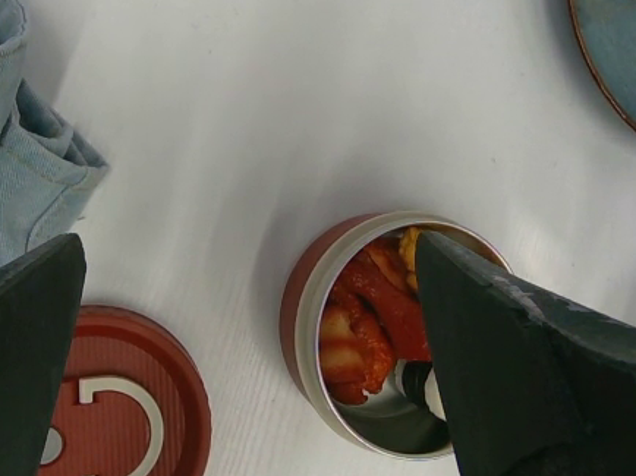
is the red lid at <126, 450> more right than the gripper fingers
nope
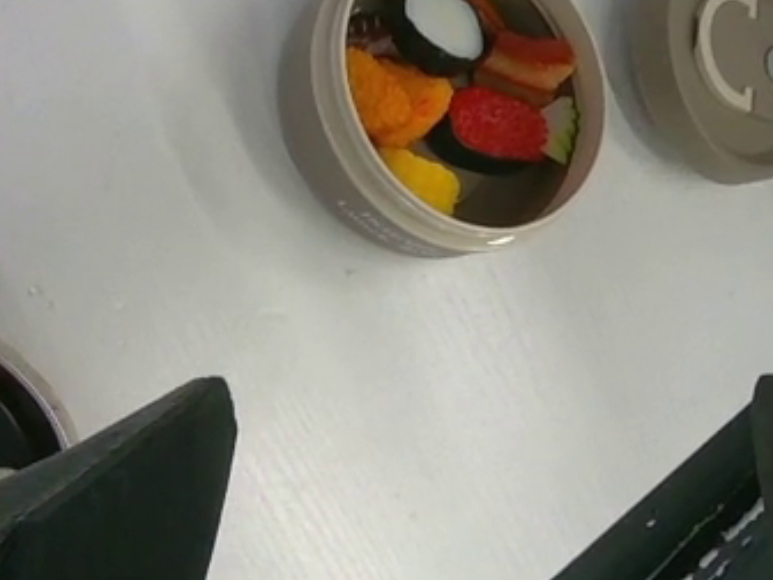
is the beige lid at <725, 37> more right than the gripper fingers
yep
